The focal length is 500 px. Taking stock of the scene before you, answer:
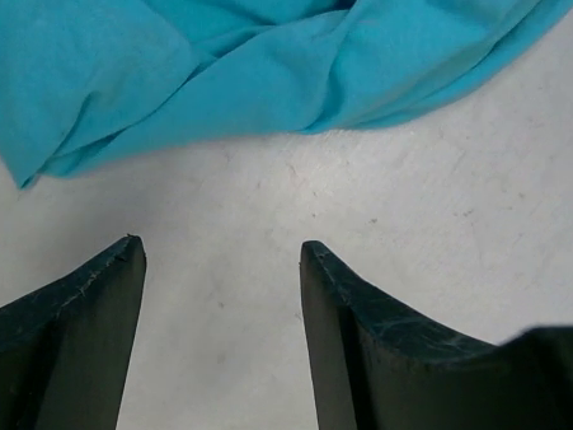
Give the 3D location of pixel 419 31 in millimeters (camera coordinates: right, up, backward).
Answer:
(56, 78, -214)

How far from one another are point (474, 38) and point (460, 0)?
0.018 metres

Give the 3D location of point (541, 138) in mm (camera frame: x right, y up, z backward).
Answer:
(143, 44, -292)

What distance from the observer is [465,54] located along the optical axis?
23.0 cm

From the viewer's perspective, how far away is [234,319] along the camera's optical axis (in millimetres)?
273

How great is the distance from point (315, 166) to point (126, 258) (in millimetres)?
154

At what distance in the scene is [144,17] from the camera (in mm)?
195

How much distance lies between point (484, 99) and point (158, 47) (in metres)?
0.178

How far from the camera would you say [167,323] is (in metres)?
0.264

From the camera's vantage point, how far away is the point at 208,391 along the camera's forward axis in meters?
0.279

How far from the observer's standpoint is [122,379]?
0.123 metres

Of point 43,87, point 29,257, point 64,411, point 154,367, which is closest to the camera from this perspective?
point 64,411

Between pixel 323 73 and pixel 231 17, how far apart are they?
54 millimetres

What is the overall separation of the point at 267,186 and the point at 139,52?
9.5 cm

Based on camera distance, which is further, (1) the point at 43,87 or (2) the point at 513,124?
(2) the point at 513,124

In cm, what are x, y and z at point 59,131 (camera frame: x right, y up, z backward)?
(-9.6, 3.5, -20.2)

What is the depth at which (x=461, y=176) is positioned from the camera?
0.285 metres

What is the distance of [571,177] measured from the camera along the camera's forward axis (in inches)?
11.92

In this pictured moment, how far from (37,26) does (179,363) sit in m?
0.182

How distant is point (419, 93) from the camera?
0.244 metres

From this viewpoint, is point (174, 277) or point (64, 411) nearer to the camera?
point (64, 411)

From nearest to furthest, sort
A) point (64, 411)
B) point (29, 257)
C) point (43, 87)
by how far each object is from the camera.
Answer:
point (64, 411) → point (43, 87) → point (29, 257)
